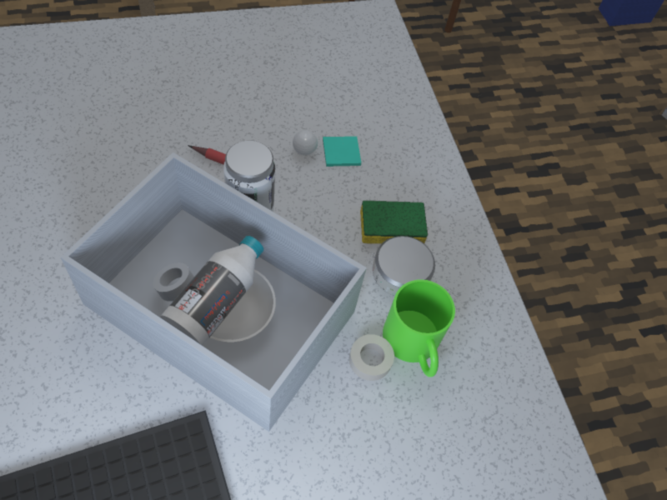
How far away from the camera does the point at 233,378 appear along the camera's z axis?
72.8 centimetres

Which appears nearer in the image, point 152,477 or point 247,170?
point 152,477

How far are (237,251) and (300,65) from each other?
0.458 metres

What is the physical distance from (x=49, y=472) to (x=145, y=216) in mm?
332

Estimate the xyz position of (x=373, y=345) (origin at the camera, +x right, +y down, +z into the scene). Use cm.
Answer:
(5.3, 12.5, 86.6)

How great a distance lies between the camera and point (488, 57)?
245.7 cm

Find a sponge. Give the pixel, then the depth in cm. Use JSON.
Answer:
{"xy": [392, 221], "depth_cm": 95.8}

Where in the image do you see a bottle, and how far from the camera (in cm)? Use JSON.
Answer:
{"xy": [214, 291], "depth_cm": 79.3}

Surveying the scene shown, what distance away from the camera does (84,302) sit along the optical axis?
33.77 inches

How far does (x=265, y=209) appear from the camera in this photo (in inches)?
32.83

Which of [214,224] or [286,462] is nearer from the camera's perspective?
[286,462]

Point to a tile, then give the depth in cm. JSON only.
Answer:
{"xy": [341, 151], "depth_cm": 104.5}

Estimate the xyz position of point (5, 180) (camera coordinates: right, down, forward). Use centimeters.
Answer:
(-47.8, -10.1, 96.3)

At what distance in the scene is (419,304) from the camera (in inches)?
35.07

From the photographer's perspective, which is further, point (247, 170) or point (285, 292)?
point (285, 292)

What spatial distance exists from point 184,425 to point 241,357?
0.112 metres

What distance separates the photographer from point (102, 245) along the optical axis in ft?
2.706

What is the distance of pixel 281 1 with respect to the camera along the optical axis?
251.2 centimetres

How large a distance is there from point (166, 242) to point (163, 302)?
9.5 centimetres

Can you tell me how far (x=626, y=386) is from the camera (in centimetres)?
180.2
